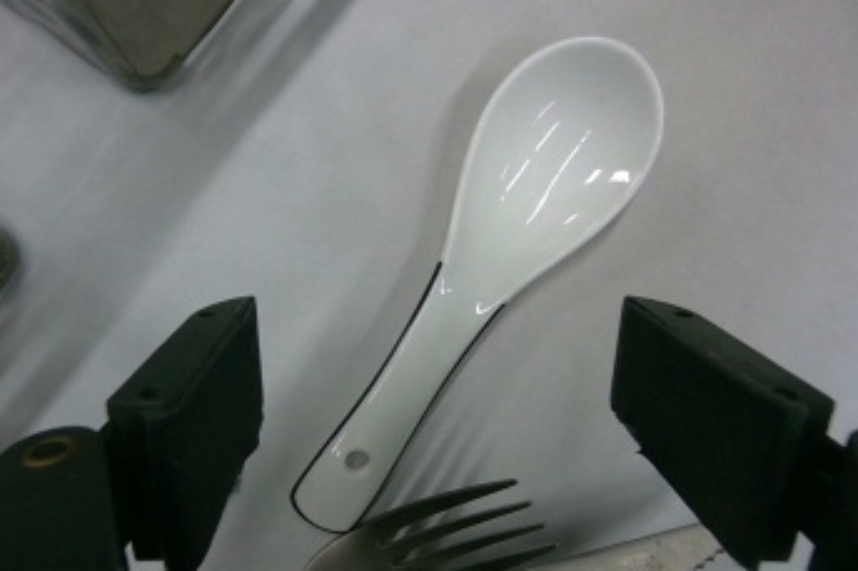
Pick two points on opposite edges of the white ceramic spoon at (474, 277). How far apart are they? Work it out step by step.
Physical span ≈ 13.5 cm
Opposite edges: (313, 520), (627, 49)
Span in pixels = √((627 − 313)² + (520 − 49)²) = 566 px
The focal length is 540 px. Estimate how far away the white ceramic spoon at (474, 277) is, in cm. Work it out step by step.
Depth = focal length × physical span ÷ span in pixels = 540 × 13.5 ÷ 566 = 12.9 cm
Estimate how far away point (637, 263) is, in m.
0.15
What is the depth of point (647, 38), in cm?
15.4
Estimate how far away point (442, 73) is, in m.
0.15
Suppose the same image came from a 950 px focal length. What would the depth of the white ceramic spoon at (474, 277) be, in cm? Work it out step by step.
Depth = focal length × physical span ÷ span in pixels = 950 × 13.5 ÷ 566 = 22.7 cm
